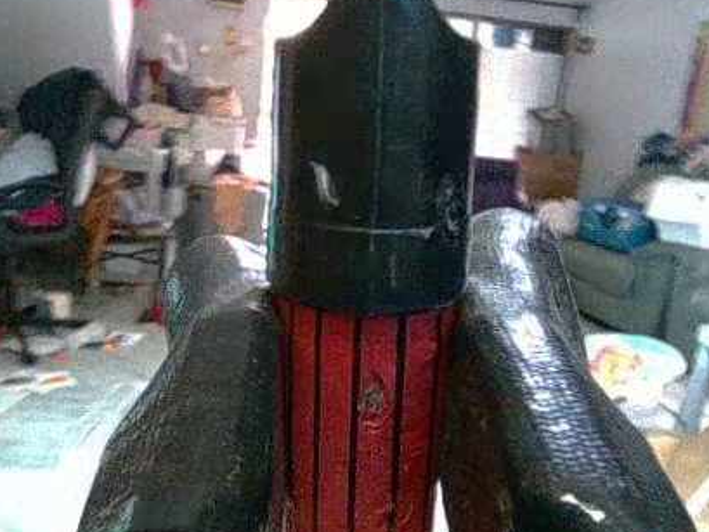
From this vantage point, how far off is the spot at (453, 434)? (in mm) approx. 81 millimetres
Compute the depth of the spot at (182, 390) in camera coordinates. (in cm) approx. 6.7 centimetres
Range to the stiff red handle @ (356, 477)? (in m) approx. 0.084 metres
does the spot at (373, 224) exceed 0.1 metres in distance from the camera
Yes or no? no
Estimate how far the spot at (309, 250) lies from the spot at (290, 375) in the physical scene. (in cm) approx. 1.6 centimetres
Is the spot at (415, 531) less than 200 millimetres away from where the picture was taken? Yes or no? yes
